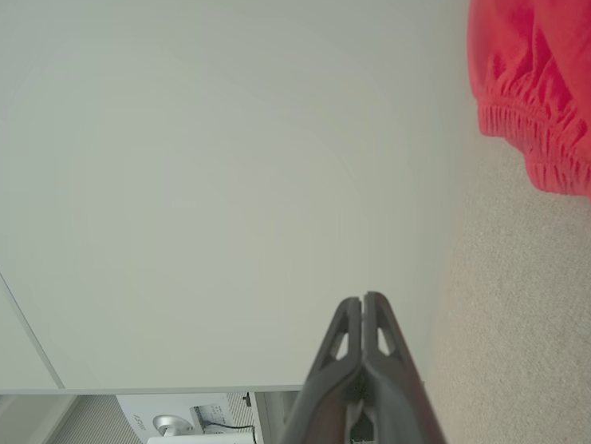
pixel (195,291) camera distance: 81 cm
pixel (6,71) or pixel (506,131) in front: Pixel (506,131)
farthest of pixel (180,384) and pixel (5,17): Pixel (180,384)
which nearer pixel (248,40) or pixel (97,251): Pixel (248,40)
